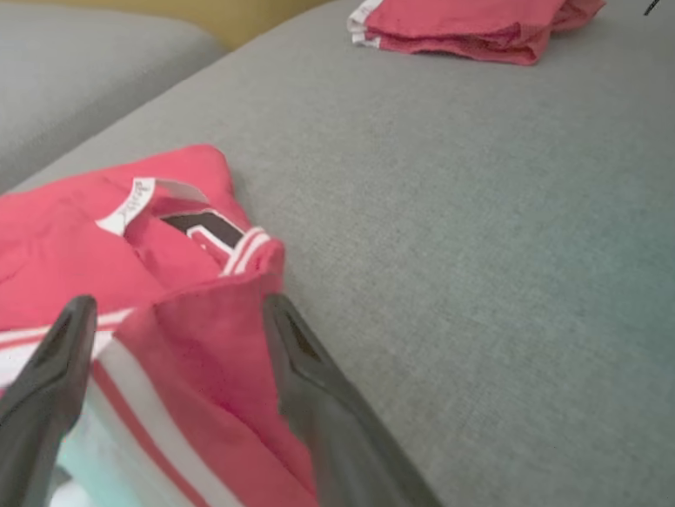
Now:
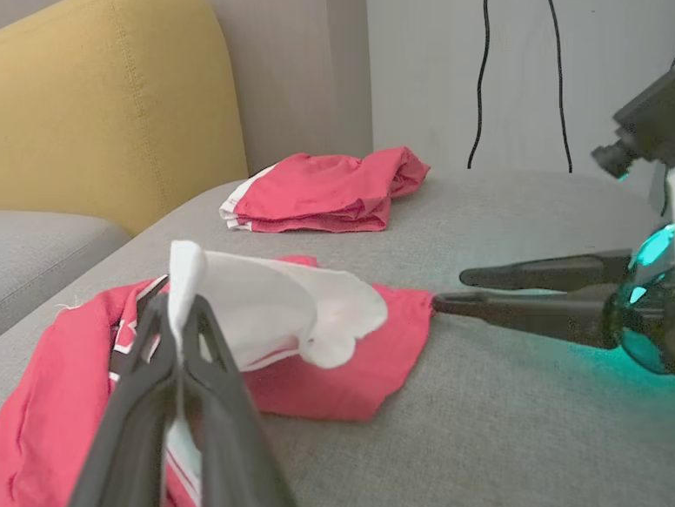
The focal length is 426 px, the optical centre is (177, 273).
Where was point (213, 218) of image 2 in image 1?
[336, 30]
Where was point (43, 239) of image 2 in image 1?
[139, 42]
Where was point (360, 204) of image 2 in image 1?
[516, 29]
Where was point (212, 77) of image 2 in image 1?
out of view
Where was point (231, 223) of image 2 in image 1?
[357, 37]
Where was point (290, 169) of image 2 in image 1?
out of view
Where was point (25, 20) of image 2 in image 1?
out of view
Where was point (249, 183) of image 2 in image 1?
out of view
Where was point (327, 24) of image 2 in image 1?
out of view
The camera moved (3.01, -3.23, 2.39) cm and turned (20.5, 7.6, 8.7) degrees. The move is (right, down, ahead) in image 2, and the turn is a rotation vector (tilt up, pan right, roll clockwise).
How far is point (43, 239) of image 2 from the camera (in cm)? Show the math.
Match in image 1: (139, 42)
Lens distortion: small
Without the rotation = (139, 42) rotated by (-20.5, -7.6, -8.7) degrees = (67, 221)
Disparity in x = 67 - 43 = 24 px
Pixels from centre = 67 - 177 = -110 px
Depth = (focal length * move right - pixels from centre * move ahead) / disparity = (426 * 3.01 - (-110) * 2.39) / 24 = (1282.26 - (-262.9)) / 24 = 1545.16 / 24 = 64.4 cm
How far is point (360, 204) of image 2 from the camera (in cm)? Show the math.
Match in image 1: (516, 29)
Lens distortion: too large to triangulate
Depth ≈ 35.6 cm
